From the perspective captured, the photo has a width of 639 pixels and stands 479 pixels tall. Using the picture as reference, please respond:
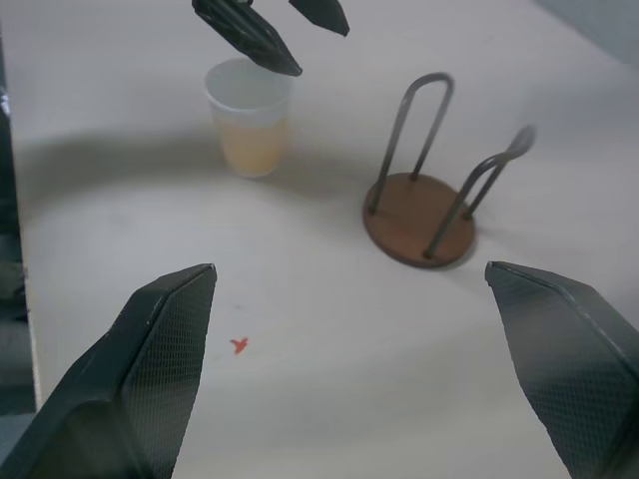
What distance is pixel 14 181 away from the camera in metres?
0.342

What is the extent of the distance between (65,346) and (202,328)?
0.235m

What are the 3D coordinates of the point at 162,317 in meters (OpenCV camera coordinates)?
(-0.027, 0.014, 0.070)

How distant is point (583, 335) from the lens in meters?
0.068

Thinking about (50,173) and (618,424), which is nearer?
(618,424)

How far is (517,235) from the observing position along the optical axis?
0.347m

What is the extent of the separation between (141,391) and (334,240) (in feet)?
0.891

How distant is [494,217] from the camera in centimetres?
35.6

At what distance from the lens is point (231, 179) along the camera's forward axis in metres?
0.360

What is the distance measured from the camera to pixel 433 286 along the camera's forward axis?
0.313 metres

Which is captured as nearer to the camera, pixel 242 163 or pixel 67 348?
pixel 67 348

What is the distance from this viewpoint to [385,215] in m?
0.343

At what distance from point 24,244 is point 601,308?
36.6cm

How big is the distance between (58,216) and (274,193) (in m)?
0.180

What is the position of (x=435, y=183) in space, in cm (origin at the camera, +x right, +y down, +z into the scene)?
(11.3, -5.3, 36.9)

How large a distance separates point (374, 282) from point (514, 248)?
0.131 m

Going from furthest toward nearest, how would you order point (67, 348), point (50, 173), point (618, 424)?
point (50, 173), point (67, 348), point (618, 424)

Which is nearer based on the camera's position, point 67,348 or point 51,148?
point 67,348

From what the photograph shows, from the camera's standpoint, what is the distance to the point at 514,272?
90 mm

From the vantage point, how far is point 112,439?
0.192ft

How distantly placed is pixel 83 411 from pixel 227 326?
23.0 centimetres

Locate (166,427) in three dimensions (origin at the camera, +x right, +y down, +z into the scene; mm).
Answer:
(-26, 34, 70)

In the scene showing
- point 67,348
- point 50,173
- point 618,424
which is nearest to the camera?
point 618,424
